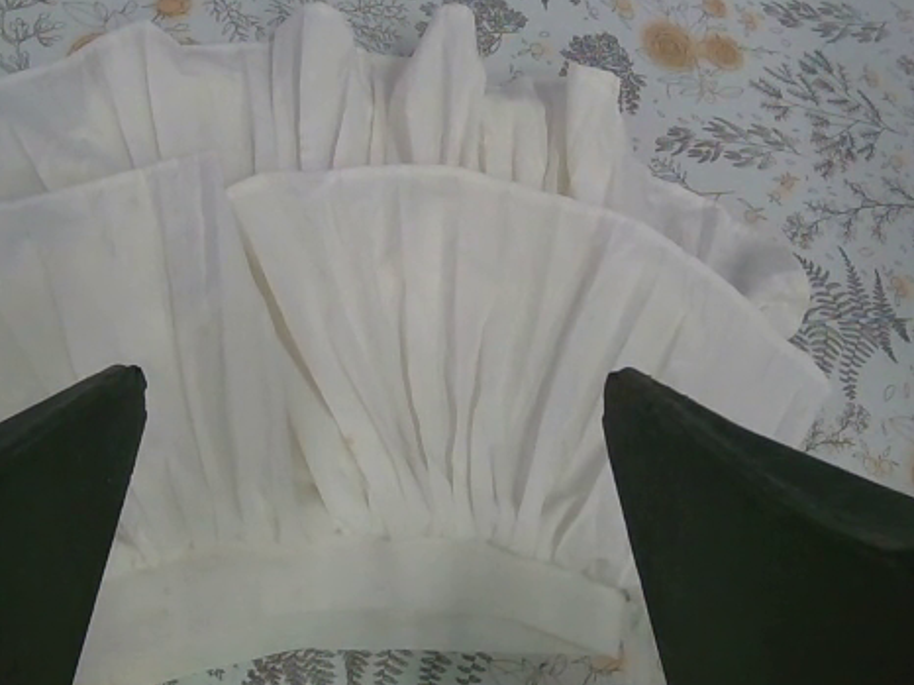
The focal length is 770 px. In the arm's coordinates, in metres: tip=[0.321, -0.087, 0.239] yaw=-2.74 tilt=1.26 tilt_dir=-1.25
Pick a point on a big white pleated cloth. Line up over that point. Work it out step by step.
Big white pleated cloth: pixel (377, 348)
Spot straight below the gripper: (281, 490)
Error right in the image ~ 0.042 m
Error up in the image ~ 0.067 m
Image right, in the arm's axes = (cos(yaw), sin(yaw)) = (cos(-2.74), sin(-2.74)) = (-0.920, -0.391)
Image up, in the arm's axes = (-sin(yaw), cos(yaw)) = (0.391, -0.920)
Move = error right * image right + error up * image up = 0.042 * (-0.920, -0.391) + 0.067 * (0.391, -0.920) = (-0.012, -0.078) m
Goal = tip + move = (0.321, -0.087) + (-0.012, -0.078) = (0.309, -0.165) m
Length of the move = sqrt((-0.012)**2 + (-0.078)**2) = 0.079 m
Already lined up (within 0.02 m)? 0.079 >= 0.02, so no
